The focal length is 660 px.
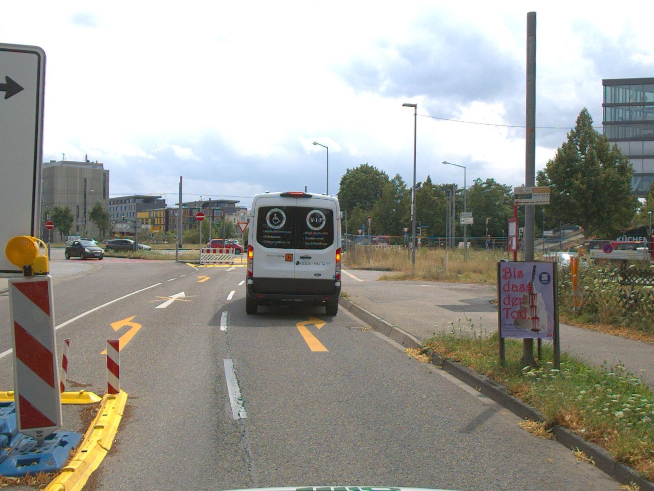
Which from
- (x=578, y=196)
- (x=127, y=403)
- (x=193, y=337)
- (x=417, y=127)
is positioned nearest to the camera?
(x=127, y=403)

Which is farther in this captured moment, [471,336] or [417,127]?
[417,127]

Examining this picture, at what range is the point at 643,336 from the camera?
10.3m

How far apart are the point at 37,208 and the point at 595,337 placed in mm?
8744

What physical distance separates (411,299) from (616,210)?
61064 millimetres

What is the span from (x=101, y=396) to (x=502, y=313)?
439cm

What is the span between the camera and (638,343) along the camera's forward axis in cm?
976

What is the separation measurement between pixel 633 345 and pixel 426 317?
4.00m

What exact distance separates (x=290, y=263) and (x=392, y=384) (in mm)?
5918

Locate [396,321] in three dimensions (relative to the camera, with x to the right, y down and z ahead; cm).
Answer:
(126, 133, 1210)

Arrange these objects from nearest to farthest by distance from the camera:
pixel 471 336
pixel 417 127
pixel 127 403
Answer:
pixel 127 403 < pixel 471 336 < pixel 417 127

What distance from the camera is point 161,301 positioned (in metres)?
16.9

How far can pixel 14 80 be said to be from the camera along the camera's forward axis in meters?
4.68

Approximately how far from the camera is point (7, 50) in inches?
193

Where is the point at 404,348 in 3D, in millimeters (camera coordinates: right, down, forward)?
(1171, 1501, 10089)

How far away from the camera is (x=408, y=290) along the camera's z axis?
19.2m

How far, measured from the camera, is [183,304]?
16.0 m

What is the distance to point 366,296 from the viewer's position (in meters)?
17.2

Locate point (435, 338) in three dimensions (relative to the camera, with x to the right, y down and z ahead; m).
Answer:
(1.56, 1.28, 9.54)

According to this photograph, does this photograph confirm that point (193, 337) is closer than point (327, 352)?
No

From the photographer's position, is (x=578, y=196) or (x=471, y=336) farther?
(x=578, y=196)

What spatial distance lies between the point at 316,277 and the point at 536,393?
23.2ft

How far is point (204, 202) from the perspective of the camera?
4412 cm
